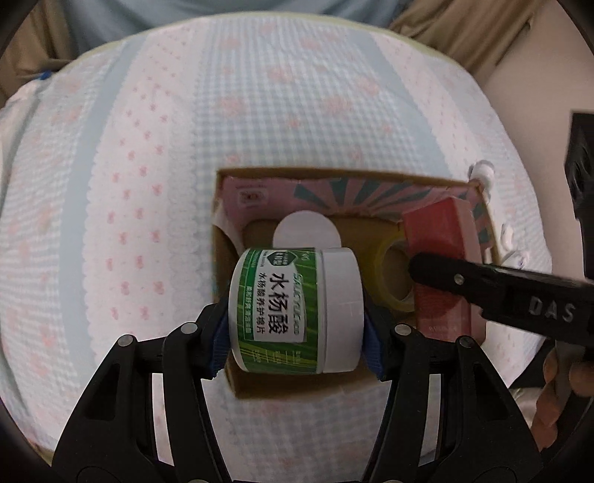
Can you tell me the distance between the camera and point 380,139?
359 millimetres

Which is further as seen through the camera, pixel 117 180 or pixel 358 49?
pixel 358 49

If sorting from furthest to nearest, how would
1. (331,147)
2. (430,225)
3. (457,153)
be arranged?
(457,153), (331,147), (430,225)

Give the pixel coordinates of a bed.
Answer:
(156, 156)

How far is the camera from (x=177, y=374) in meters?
0.05

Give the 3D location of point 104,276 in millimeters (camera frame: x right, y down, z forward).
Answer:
(-255, 59, 219)

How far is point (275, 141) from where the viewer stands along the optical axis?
31.8 centimetres

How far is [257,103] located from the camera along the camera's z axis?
335mm

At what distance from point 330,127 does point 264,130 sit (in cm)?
10.7

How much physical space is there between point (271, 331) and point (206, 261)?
0.19m

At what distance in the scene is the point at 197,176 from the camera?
28.2 cm

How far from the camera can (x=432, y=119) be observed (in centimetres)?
41.8

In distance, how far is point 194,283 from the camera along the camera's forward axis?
244 millimetres

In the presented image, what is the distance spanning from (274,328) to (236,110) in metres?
0.34

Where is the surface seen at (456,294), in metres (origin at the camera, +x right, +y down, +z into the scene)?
(0.099, 0.039, 0.115)

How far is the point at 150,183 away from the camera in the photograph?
0.27 metres

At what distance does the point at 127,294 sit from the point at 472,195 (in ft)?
1.57

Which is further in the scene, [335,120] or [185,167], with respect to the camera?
[335,120]
